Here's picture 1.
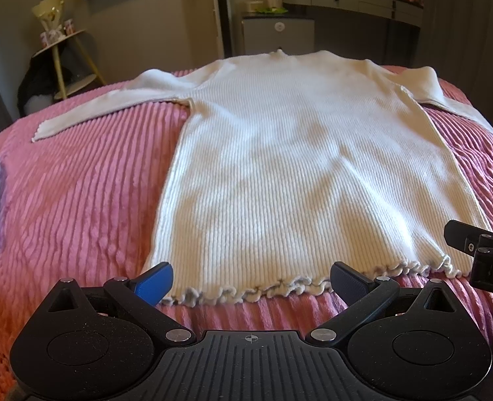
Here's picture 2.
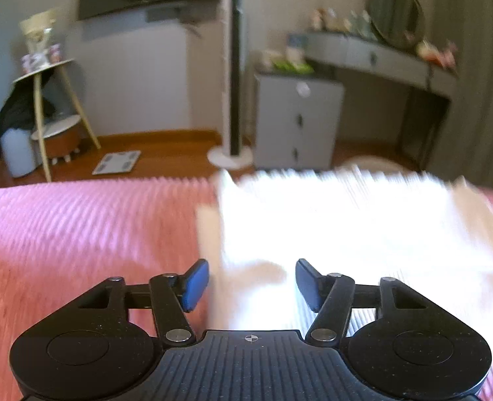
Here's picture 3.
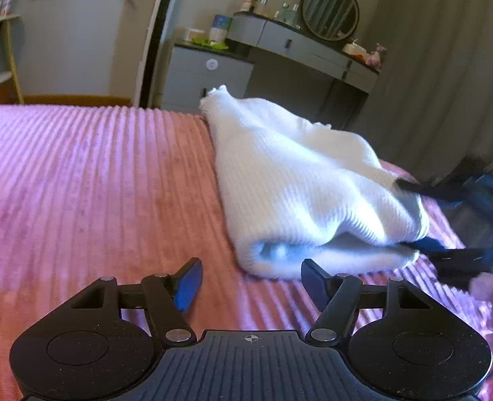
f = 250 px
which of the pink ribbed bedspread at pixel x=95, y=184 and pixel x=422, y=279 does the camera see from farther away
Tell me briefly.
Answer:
Pixel x=422, y=279 is further away.
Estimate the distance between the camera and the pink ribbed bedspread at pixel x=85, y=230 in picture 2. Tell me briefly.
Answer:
Estimated at 21.2 cm.
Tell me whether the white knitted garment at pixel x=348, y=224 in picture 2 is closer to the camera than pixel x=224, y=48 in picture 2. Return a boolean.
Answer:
true
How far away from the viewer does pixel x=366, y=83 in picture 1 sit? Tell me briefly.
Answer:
About 41.6 cm from the camera.
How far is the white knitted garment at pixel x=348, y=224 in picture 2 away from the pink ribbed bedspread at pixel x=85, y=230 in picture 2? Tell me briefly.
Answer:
Roughly 26.4 cm.
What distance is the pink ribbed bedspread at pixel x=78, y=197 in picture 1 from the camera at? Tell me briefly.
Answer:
28.0 cm.
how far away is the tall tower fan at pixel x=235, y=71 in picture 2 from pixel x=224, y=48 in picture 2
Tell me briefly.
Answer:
That's roughly 13.6 cm.
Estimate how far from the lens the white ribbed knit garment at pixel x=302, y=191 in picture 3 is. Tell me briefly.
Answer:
Somewhere near 16.5 cm.
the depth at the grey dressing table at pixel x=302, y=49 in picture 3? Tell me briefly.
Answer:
105.3 cm.
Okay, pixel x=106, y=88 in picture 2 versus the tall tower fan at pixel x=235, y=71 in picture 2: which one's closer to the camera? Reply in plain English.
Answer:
Going with the tall tower fan at pixel x=235, y=71 in picture 2.
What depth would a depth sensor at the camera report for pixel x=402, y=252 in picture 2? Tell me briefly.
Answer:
It's roughly 20.0 cm from the lens.
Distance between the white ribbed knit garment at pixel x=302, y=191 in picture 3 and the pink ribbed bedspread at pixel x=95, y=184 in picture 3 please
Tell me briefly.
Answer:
Somewhere around 16.4 cm.
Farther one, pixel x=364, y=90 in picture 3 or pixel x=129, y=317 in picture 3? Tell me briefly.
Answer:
Pixel x=364, y=90 in picture 3 is further away.
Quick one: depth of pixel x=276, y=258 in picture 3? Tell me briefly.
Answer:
16.1 cm.
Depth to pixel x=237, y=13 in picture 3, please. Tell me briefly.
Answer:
Approximately 105.2 cm.
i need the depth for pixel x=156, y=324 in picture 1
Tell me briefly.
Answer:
I'd say 6.5 cm.
